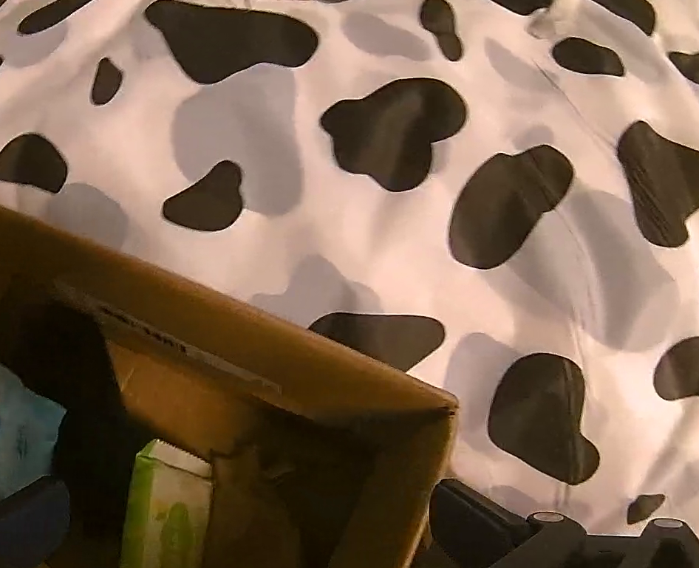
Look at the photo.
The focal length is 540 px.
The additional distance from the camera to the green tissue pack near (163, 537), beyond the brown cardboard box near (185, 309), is 0.046 m.
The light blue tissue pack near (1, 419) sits 0.243 m from the camera.
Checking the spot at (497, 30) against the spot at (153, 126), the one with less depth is the spot at (153, 126).
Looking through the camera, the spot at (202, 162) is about 0.259 m away.
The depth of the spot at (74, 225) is 0.256 m.
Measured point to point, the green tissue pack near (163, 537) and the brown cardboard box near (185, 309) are 0.133 m apart.
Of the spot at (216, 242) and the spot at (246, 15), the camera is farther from the spot at (246, 15).
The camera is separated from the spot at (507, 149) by 0.266 m.
